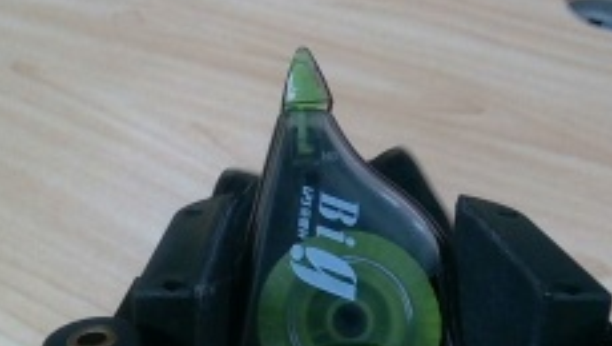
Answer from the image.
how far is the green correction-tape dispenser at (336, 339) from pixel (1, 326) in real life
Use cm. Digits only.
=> 19.8
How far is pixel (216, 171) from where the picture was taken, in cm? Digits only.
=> 26.3
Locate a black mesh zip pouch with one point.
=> not in view
